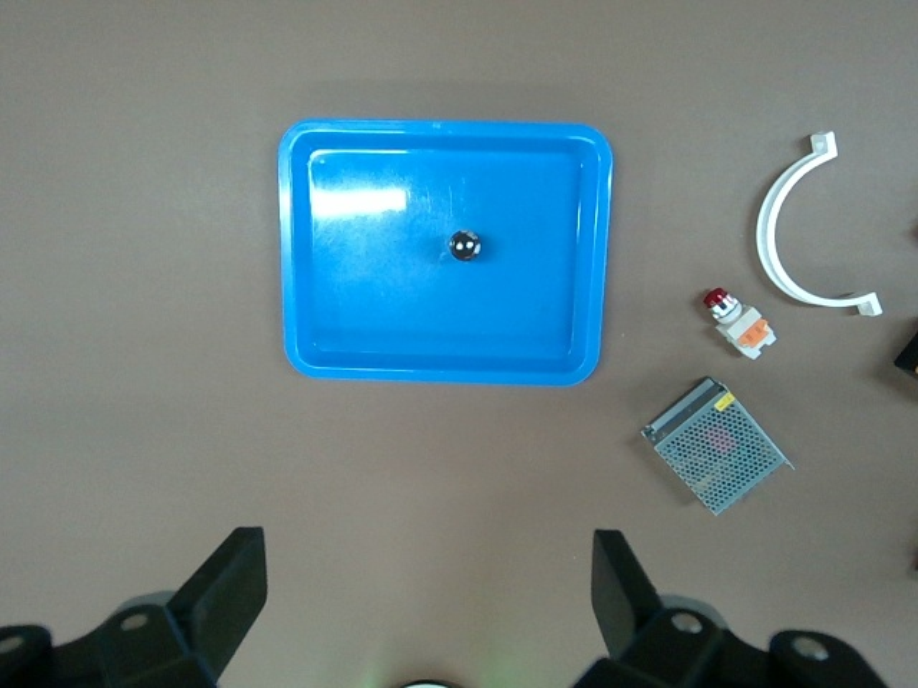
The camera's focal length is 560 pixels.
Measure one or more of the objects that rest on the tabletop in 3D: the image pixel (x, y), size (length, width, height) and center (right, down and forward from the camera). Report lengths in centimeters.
1. white curved plastic part: [824, 145]; [19.5, 10.1, 2.6]; [36.0, -10.6, 57.4] cm
2. metal power supply: [707, 437]; [12.4, 9.9, 4.0]; [27.8, 11.0, 60.9] cm
3. blue plastic tray: [412, 251]; [33.1, 26.0, 3.2]; [-1.7, -9.1, 58.2] cm

